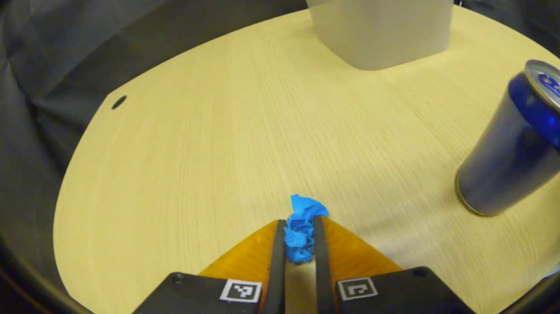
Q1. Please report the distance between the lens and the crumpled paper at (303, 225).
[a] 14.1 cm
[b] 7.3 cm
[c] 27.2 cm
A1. a

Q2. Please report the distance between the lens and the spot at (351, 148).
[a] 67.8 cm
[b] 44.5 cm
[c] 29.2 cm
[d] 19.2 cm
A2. d

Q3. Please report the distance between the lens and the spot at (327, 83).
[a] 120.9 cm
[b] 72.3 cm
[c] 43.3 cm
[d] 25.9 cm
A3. d

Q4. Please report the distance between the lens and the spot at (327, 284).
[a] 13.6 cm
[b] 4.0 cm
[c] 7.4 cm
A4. c

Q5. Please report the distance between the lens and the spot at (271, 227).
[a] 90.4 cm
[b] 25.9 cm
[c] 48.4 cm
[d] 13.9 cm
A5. d

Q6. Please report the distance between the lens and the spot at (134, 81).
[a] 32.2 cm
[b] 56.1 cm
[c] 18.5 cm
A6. b

